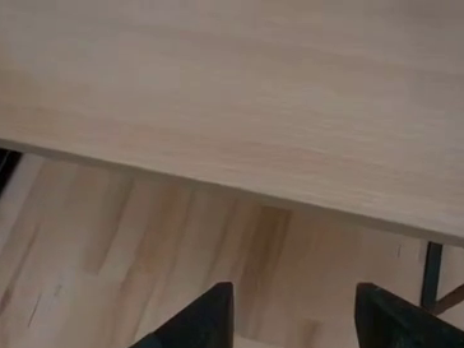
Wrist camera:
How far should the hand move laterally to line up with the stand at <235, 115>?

2.6 centimetres left

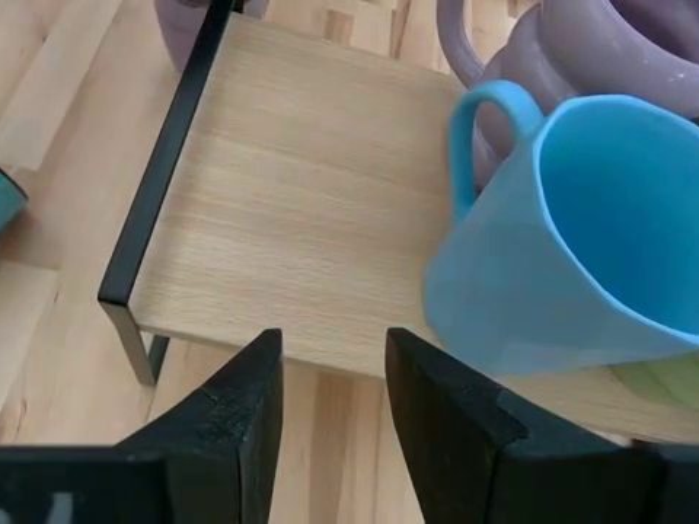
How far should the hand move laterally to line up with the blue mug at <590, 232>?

11.9 centimetres right

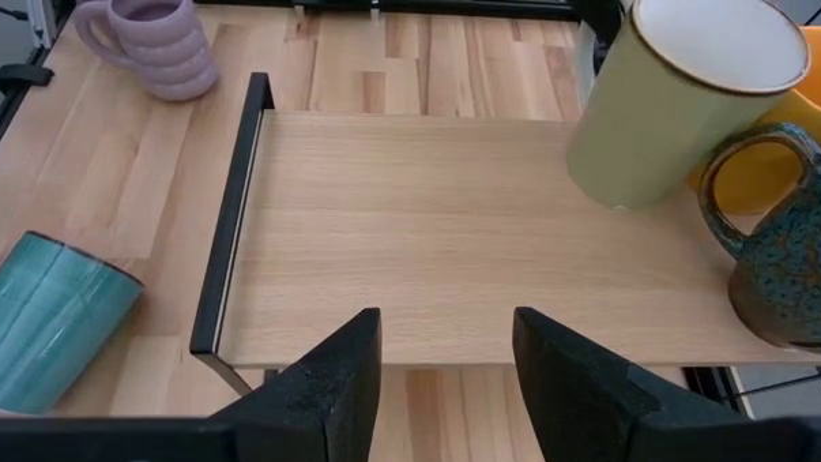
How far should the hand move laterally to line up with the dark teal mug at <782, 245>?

19.0 centimetres right

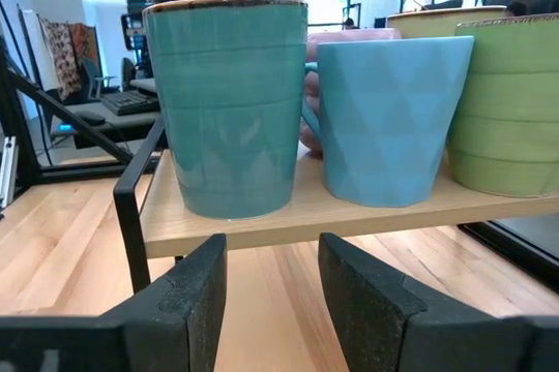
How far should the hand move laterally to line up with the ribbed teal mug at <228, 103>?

1.9 centimetres left

